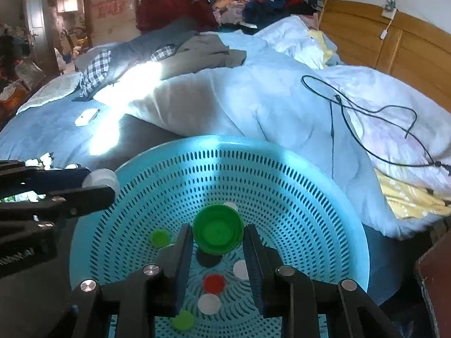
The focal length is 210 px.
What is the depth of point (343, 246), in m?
0.224
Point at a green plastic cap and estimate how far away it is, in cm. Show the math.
Location: (218, 229)
Opposite edges: (208, 205), (228, 252)
Size in pixels = sqrt((228 - 208)^2 + (252 - 205)^2) = 51 px
Physical size ≈ 2.9 cm
Distance = focal length * physical size / size in pixels = 210 * 2.9 / 51 = 11.9 cm
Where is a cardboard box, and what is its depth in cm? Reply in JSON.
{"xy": [114, 7], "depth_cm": 117.1}
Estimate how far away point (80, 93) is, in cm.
81.9
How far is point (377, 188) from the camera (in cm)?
30.9
